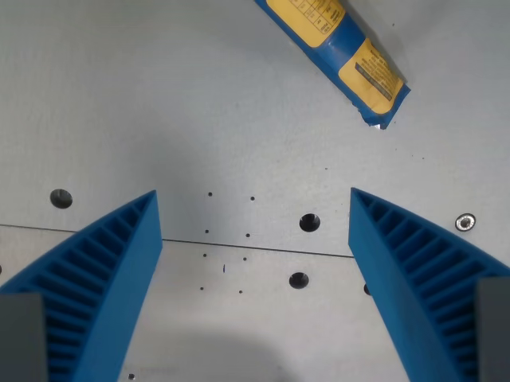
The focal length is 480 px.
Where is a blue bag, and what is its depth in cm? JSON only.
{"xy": [341, 49], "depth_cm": 32.8}
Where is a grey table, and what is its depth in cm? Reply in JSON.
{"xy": [159, 104], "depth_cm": 37.2}
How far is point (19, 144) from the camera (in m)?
0.385
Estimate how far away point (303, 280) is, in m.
0.441
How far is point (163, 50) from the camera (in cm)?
35.5
